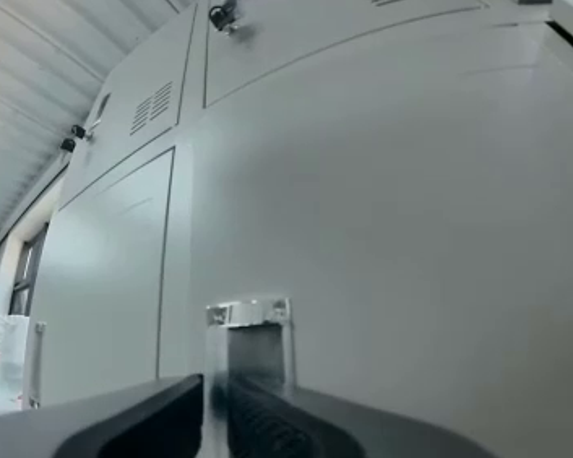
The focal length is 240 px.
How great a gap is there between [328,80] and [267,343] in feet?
0.558

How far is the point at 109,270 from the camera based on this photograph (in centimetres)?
17.0

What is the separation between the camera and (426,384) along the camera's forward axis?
82 mm

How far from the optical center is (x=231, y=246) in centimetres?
13.7

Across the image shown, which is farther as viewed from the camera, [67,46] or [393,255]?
[67,46]

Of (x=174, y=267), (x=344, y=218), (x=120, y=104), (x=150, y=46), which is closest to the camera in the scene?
(x=344, y=218)

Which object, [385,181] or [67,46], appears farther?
[67,46]

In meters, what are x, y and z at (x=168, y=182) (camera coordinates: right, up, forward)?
(-0.095, 0.040, 0.182)

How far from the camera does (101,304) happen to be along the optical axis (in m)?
0.158

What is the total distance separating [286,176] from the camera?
14.2cm

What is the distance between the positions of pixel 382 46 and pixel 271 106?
9.2cm

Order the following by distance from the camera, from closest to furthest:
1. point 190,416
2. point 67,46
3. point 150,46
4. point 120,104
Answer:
point 190,416
point 120,104
point 150,46
point 67,46

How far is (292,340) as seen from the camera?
11.7cm

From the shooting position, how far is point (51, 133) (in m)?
1.447

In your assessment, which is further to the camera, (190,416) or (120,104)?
(120,104)

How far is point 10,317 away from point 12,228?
2.537 metres

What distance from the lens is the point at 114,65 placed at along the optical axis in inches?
48.93

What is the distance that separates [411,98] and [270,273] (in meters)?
0.127

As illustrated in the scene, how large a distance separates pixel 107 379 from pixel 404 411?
0.186 m

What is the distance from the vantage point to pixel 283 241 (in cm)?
12.7

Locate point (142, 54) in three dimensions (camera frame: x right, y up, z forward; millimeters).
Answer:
(-277, 381, 401)

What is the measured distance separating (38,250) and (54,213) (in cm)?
313.5

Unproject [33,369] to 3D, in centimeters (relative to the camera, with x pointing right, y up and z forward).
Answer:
(-29.5, -17.0, 16.3)
